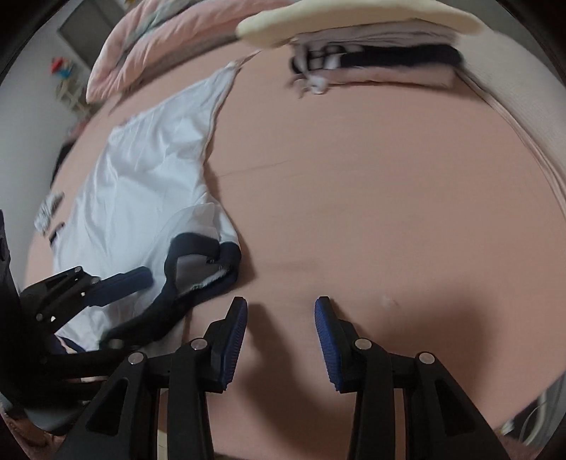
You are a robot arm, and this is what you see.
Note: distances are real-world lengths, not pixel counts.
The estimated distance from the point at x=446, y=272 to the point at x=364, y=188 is 89 mm.
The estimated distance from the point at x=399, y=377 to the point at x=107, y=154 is 597 mm.
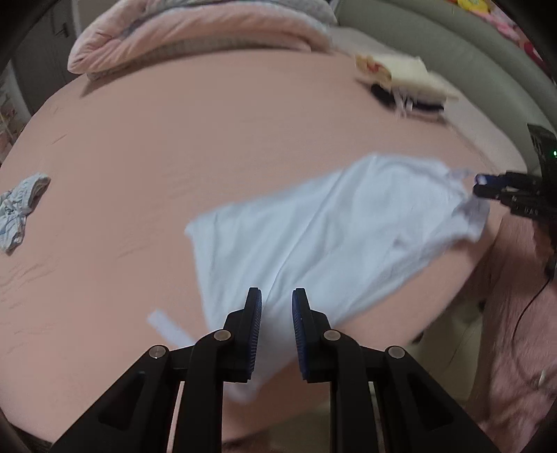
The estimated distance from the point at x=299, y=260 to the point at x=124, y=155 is 284 mm.
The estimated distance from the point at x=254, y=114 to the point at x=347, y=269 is 270 mm.
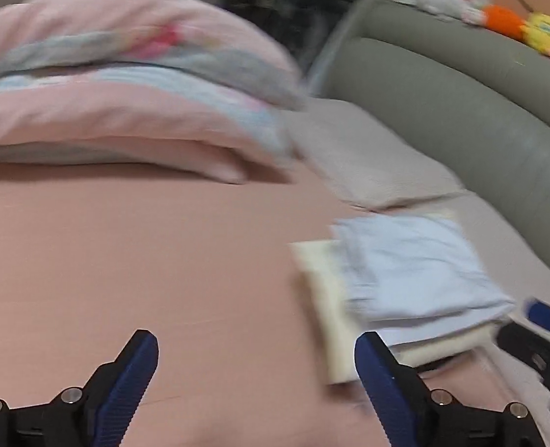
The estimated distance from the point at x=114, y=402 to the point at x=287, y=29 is 2088 mm.
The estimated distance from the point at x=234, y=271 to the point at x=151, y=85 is 318 mm.
